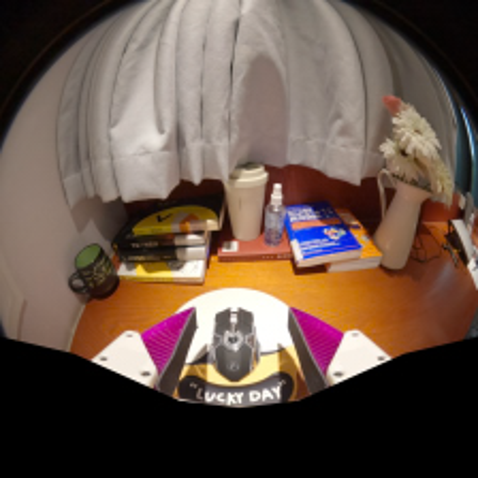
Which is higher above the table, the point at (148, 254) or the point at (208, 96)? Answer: point at (208, 96)
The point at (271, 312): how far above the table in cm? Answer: 0.0
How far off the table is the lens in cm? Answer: 28.6
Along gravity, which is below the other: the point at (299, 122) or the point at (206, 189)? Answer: point at (206, 189)
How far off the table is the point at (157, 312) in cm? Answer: 0.0
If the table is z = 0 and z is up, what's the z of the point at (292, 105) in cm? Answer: 32.9
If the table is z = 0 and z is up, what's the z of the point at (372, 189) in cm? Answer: 11.3
